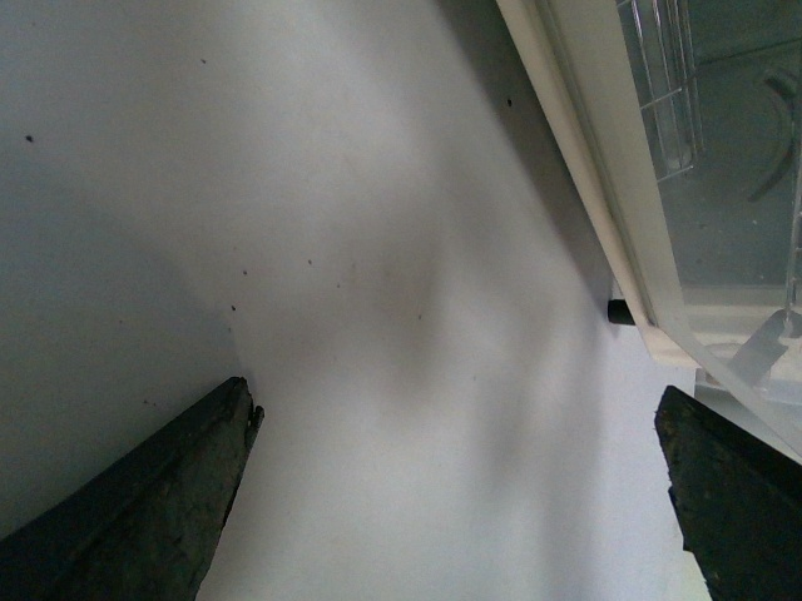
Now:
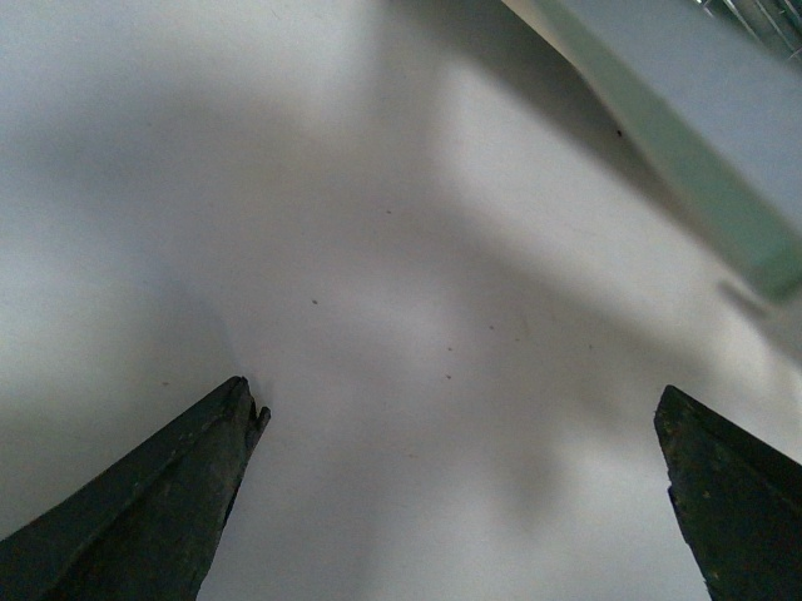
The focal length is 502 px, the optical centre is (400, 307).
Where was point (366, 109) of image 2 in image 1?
out of view
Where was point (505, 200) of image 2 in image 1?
[364, 117]
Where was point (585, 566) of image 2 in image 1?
[347, 554]
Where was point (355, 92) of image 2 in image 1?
out of view
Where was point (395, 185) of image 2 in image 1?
[220, 30]
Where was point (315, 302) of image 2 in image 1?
[29, 136]
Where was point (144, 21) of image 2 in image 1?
out of view
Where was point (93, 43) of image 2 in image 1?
out of view
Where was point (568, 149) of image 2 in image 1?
[450, 93]
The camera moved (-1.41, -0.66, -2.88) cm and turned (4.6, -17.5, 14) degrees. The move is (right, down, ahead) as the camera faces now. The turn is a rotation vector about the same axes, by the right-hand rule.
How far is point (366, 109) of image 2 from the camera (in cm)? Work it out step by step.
In image 1: out of view, so can't triangulate
Depth ≈ 14.0 cm
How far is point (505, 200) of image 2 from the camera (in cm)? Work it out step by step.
In image 1: (364, 117)
Lens distortion: small
Corrected for the turn = (364, 117) rotated by (-4.6, 17.5, -14) degrees = (477, 155)
Parallax in y = 155 - 200 = -45 px
Pixels from centre = 155 - 307 = -152 px
Depth = (focal length * move down - pixels from centre * move ahead) / parallax = (502 * (-0.66) - (-152) * (-2.88)) / (-45) = (-331.32 - 437.76) / (-45) = -769.08 / (-45) = 17.1 cm
